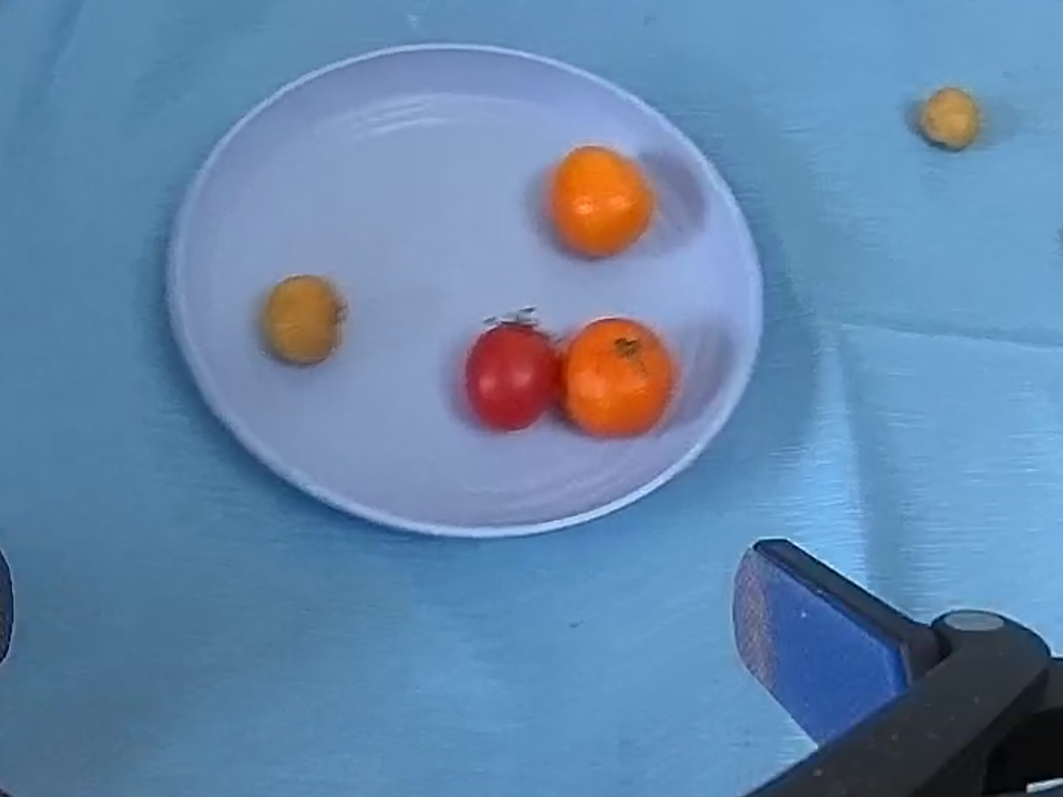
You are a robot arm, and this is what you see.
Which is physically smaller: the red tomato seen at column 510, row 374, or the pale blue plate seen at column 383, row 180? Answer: the red tomato
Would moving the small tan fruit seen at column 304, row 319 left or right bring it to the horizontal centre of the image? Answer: right
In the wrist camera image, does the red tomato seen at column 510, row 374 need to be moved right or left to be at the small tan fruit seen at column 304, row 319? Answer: left
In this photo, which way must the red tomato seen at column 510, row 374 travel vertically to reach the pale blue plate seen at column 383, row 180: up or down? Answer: up
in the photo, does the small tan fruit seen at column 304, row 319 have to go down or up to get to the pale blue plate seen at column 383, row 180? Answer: up
